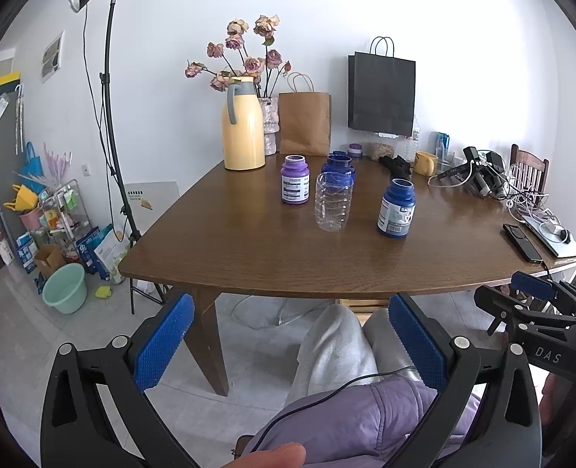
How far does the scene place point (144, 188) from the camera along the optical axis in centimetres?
113.5

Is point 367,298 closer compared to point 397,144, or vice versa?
point 367,298

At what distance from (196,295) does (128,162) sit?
111.5 cm

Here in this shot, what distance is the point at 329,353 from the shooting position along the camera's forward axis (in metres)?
0.37

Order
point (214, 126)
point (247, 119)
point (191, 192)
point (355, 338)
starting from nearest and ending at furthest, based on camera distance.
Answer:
point (355, 338)
point (191, 192)
point (247, 119)
point (214, 126)

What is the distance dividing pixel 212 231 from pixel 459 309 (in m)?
1.34

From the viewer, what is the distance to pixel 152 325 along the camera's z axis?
0.07m

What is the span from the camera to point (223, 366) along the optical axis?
623mm

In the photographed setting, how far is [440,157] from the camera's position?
2.588ft

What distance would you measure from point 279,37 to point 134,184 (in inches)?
43.45

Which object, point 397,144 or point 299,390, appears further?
point 397,144

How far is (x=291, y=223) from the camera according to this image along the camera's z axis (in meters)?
0.43

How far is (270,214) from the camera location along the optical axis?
462 millimetres

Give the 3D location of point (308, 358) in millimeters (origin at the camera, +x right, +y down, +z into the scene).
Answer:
(36, 223, 371)

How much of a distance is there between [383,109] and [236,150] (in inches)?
22.35

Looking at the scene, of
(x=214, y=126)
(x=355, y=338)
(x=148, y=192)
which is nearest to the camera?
(x=355, y=338)

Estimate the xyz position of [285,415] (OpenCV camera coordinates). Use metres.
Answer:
(-0.003, 0.228, 0.223)

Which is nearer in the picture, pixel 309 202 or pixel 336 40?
pixel 309 202

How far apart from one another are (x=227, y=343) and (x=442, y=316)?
110.4 cm

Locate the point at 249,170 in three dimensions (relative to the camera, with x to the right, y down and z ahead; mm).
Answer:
(-124, -206, 723)

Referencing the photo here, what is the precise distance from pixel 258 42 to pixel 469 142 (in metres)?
1.08

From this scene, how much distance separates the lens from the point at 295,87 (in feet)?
2.68

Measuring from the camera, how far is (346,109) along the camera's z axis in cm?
84.9
